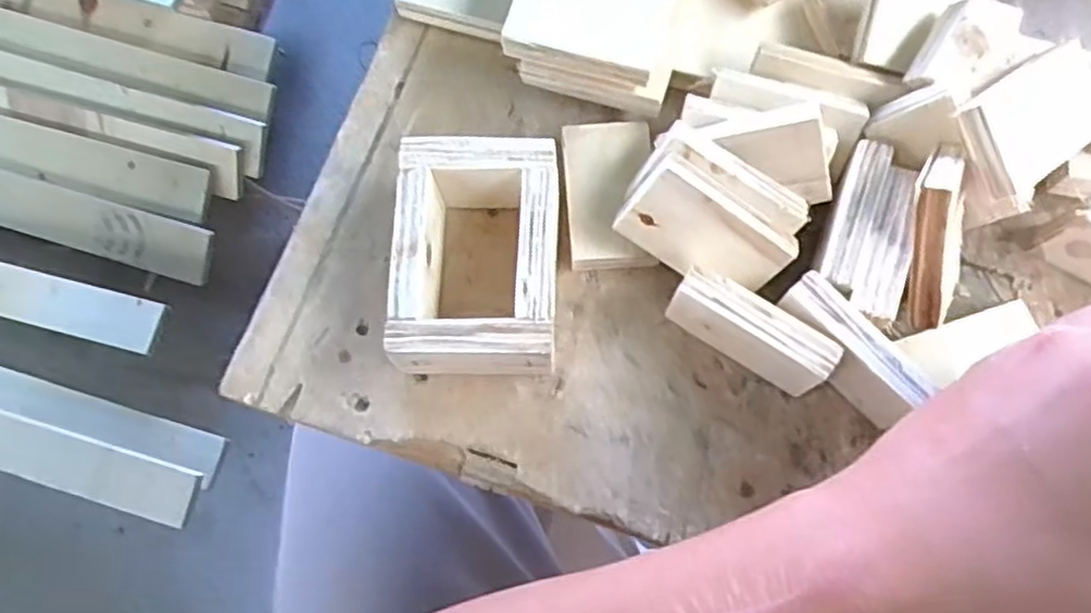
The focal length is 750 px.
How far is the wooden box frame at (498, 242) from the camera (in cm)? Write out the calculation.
Edges: (470, 135), (470, 374)
Actual span ≈ 10.7 cm
Span in pixels = 374 - 135 = 239 px
Distance = focal length · actual span / span in pixels = 750 · 10.7 / 239 = 33.6 cm
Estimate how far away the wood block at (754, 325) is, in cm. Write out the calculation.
Edges: (677, 287), (829, 377)
Actual span ≈ 7.9 cm
Span in pixels = √((829 - 677)² + (377 - 287)²) = 177 px
Distance = focal length · actual span / span in pixels = 750 · 7.9 / 177 = 33.5 cm
